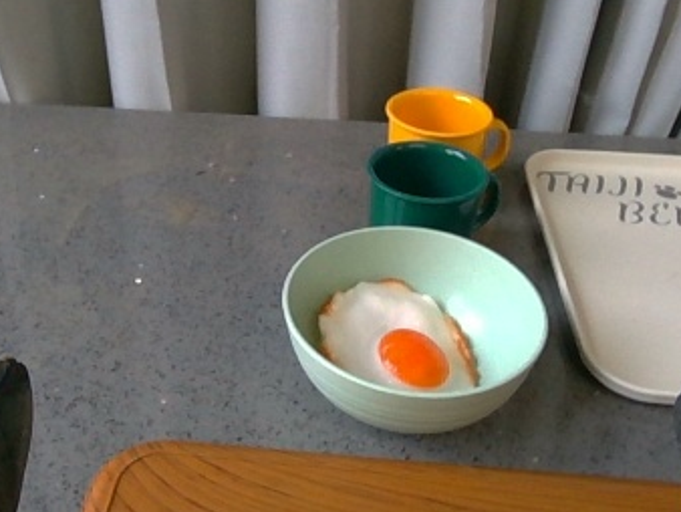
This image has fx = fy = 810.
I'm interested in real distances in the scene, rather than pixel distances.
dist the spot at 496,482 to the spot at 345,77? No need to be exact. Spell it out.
four hundred two millimetres
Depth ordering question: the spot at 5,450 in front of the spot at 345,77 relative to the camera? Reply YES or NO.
YES
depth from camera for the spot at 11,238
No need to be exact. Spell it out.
five hundred twenty-four millimetres
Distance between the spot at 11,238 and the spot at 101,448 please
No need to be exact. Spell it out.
two hundred four millimetres
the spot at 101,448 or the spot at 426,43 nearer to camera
the spot at 101,448
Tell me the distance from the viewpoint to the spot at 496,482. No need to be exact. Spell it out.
three hundred seventy-four millimetres
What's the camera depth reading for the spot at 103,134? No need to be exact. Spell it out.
six hundred fifty-six millimetres
